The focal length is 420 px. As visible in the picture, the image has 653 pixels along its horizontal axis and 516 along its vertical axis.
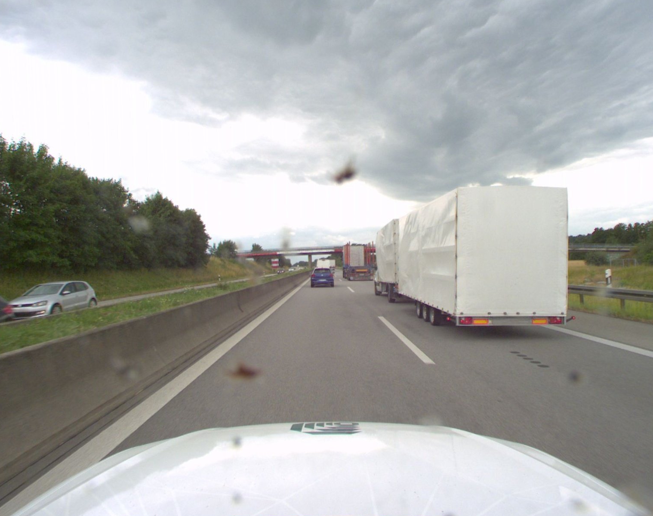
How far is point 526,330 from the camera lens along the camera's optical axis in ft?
23.9

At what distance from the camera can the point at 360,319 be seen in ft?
38.4

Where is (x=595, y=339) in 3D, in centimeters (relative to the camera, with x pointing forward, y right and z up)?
(822, 523, -157)

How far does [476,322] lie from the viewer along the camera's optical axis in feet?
24.0

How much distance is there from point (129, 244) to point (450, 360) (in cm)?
4398

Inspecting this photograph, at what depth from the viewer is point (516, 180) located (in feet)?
23.8

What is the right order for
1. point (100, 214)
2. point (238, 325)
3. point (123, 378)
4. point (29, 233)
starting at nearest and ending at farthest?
1. point (123, 378)
2. point (238, 325)
3. point (29, 233)
4. point (100, 214)

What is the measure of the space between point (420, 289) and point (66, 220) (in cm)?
3363

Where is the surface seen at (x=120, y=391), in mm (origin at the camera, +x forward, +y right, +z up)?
(4761, -2388, -1531)

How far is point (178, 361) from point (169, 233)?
54.5 meters

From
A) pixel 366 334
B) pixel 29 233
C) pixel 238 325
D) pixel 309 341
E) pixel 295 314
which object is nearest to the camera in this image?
pixel 309 341

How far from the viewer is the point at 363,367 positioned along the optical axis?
619 centimetres

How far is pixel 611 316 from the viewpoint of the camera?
1162 cm

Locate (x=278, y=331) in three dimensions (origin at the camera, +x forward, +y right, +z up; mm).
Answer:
(9850, -1162, -1730)

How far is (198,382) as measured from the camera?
18.8 ft

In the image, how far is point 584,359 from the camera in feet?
21.8

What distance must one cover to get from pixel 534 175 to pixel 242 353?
596 centimetres

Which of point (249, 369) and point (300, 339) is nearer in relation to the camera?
point (249, 369)

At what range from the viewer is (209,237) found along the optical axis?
248 ft

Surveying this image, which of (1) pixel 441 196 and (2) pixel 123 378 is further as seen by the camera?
(1) pixel 441 196

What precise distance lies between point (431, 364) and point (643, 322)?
24.0 feet

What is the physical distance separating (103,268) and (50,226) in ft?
39.7

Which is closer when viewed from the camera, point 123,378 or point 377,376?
point 123,378
